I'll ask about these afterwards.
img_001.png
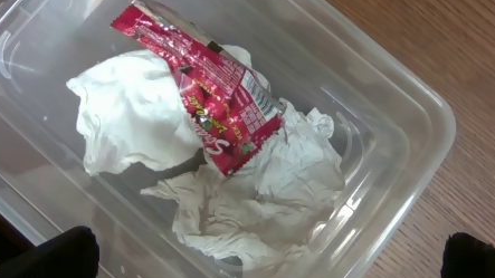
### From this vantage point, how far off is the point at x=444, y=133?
175 mm

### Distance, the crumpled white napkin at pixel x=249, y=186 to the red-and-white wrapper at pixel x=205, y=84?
79 mm

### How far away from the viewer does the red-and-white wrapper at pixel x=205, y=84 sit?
256 mm

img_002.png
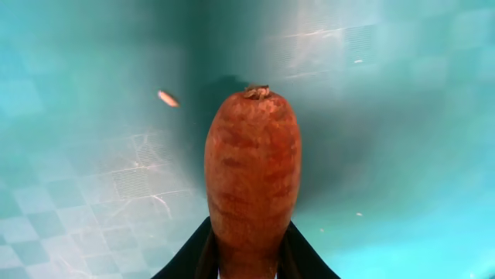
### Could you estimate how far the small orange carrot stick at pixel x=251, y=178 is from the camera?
68 mm

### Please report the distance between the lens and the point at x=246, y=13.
80 mm

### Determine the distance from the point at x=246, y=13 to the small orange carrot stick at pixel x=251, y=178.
52 mm

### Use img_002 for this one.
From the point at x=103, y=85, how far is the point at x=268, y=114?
58 mm

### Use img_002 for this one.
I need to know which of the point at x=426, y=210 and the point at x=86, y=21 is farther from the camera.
The point at x=426, y=210

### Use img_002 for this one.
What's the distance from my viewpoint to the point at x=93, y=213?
103 mm

